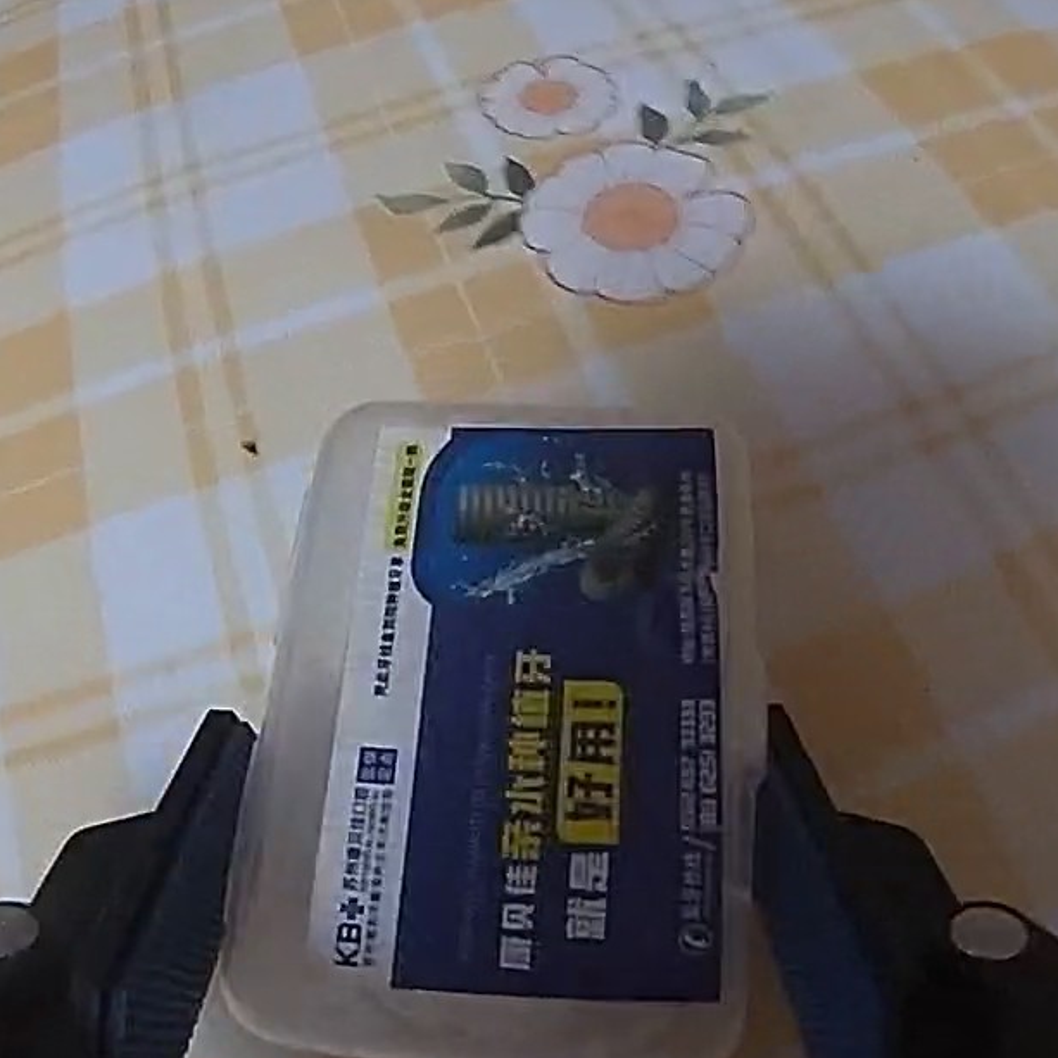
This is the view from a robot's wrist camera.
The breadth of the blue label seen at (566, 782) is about 0.031 m.
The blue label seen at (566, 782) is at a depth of 0.103 m.
